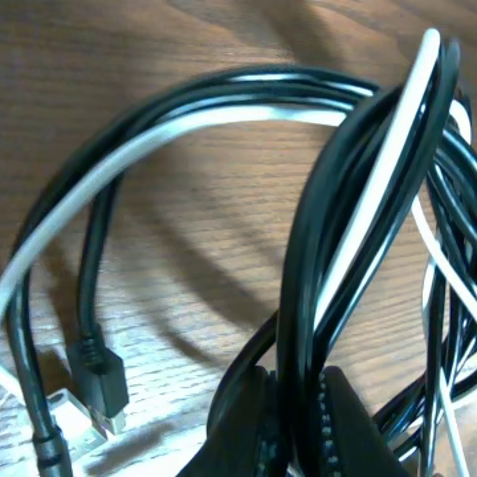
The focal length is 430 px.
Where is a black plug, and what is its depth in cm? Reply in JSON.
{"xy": [98, 371], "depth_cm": 12.1}
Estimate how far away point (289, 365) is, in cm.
7.8
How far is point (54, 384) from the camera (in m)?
0.126
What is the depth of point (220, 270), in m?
0.153
